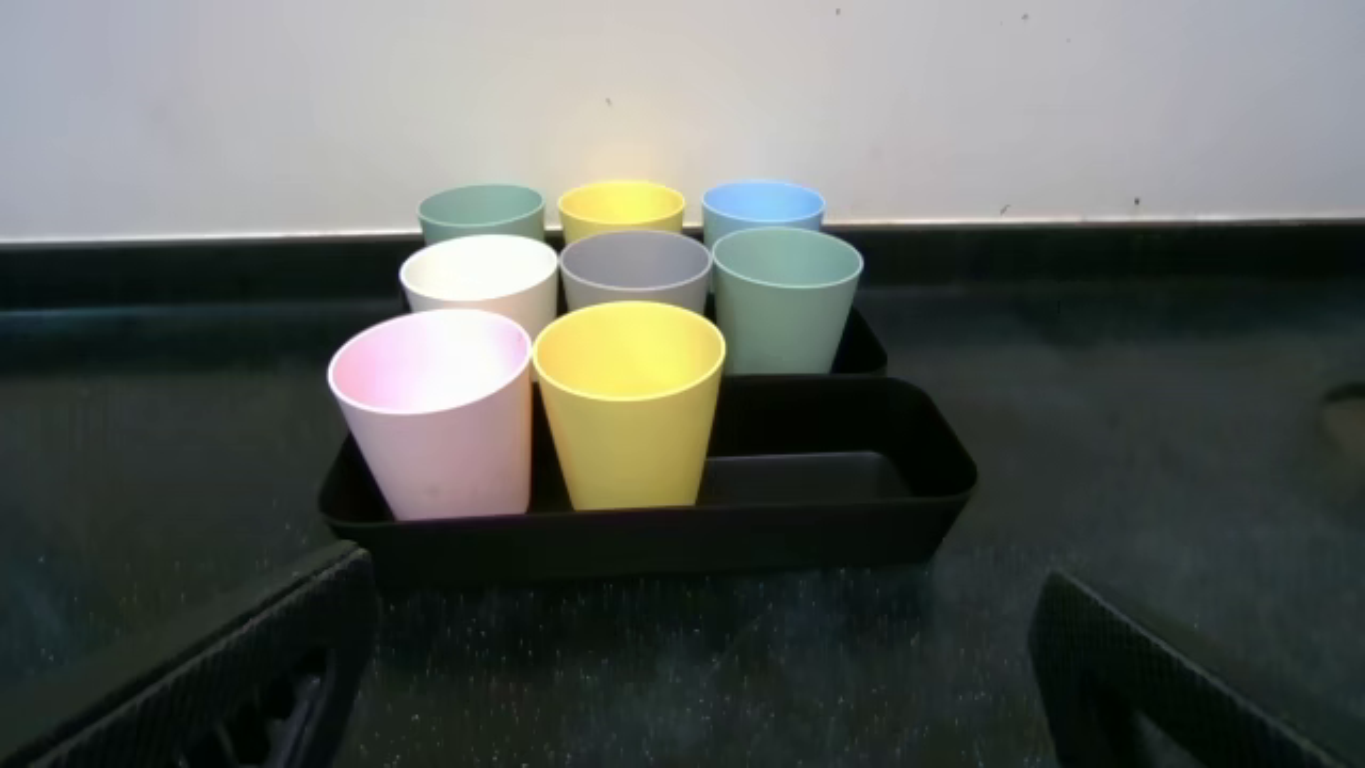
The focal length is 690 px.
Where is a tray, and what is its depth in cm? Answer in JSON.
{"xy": [841, 470], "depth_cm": 34.3}
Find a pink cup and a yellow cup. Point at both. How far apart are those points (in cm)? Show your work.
Pink cup: pixel (429, 376), depth ~ 29.6 cm
Yellow cup: pixel (628, 355), depth ~ 31.1 cm
Gap across the image ~ 8.5 cm
Depth gap = 31.1 - 29.6 = 1.5 cm
Distance = sqrt(gap across the image**2 + depth gap**2) = sqrt(8.5**2 + 1.5**2) = 8.6 cm
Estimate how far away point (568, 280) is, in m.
0.339
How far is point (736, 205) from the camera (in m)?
0.446
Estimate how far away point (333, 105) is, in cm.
43.0
